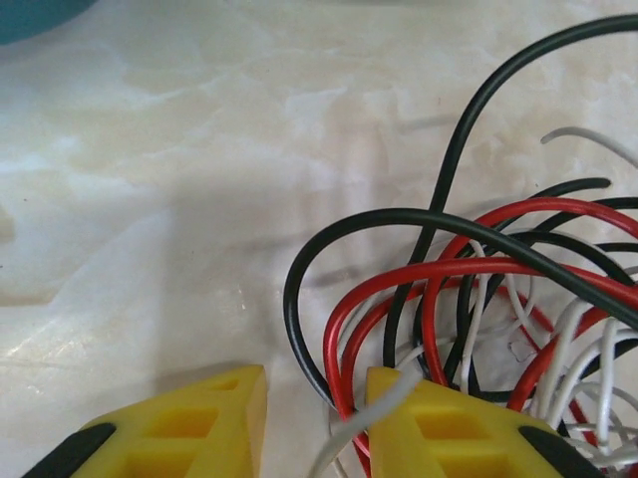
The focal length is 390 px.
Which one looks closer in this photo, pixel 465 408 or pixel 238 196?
pixel 465 408

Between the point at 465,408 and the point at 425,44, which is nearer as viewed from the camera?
the point at 465,408

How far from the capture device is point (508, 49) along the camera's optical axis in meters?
0.15

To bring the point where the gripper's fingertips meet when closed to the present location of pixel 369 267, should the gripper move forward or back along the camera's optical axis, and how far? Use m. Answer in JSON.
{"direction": "forward", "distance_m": 0.018}

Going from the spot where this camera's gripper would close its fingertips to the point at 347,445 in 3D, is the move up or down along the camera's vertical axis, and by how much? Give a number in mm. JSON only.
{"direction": "down", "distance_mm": 19}

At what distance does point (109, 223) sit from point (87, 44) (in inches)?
1.72

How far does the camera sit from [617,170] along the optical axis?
161mm

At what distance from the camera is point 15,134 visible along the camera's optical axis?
0.277ft

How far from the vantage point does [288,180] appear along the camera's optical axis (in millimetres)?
106

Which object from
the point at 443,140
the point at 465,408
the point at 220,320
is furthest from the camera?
the point at 443,140

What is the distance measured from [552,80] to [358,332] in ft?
0.43

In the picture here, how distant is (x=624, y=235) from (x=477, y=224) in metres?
0.12

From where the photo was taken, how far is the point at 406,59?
0.418 feet

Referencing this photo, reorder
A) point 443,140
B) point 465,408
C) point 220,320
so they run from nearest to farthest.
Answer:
point 465,408 < point 220,320 < point 443,140

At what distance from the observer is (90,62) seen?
9.2cm

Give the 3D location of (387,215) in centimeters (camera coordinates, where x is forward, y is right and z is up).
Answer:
(8.8, 1.7, 0.6)

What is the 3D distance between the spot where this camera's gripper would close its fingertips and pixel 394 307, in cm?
2.8

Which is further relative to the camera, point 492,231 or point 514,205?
point 514,205

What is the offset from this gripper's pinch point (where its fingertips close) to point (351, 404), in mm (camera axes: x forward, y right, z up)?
(4, 9, -6)

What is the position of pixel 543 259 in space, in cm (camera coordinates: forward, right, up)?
(7.6, 4.5, -0.3)

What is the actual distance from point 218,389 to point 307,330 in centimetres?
3.1

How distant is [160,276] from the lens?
0.300 ft

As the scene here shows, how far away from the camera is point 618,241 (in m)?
0.15

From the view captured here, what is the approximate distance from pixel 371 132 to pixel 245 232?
0.05 meters

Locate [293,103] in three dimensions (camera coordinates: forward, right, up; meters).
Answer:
(0.110, -0.005, 0.039)

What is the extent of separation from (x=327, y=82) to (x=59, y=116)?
0.07 meters

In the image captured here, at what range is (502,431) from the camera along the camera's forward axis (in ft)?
0.20
